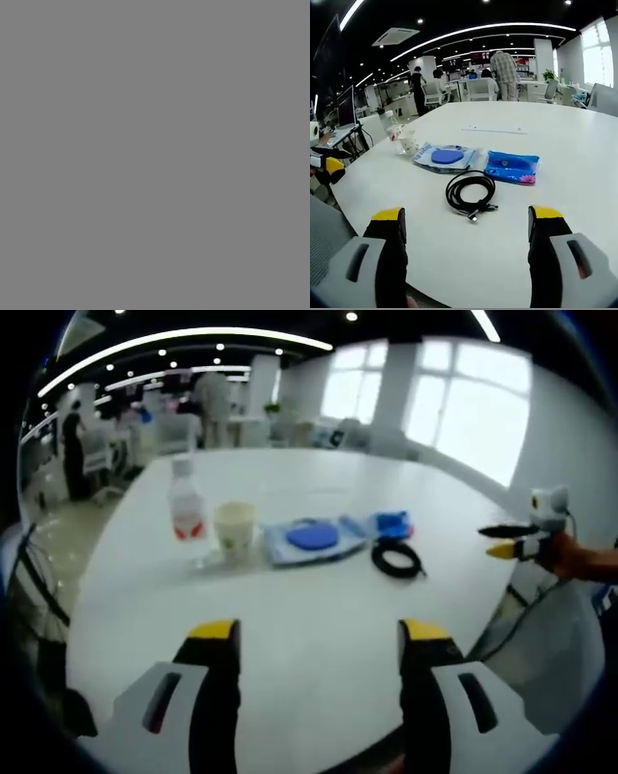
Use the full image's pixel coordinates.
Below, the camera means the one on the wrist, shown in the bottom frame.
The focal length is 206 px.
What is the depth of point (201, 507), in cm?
24.1
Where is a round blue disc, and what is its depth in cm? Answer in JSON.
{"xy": [313, 536], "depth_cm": 38.0}
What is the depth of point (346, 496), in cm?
61.3
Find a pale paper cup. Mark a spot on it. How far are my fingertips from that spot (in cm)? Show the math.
Where the fingertips would meet: pixel (313, 617), depth ≈ 12.4 cm
Pale paper cup: pixel (235, 530), depth ≈ 26.9 cm
Forward = object depth - fingertip depth = 26.9 - 12.4 = 14.5 cm
Right of the fingertips ≈ -11.1 cm
Down from the fingertips ≈ -6.1 cm
Straight-line distance = √(forward² + right² + down²) = √(14.5² + (-11.1)² + (-6.1)²) = 19.3 cm
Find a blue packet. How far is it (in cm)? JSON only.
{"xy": [394, 522], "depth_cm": 46.9}
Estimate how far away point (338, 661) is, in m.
0.206
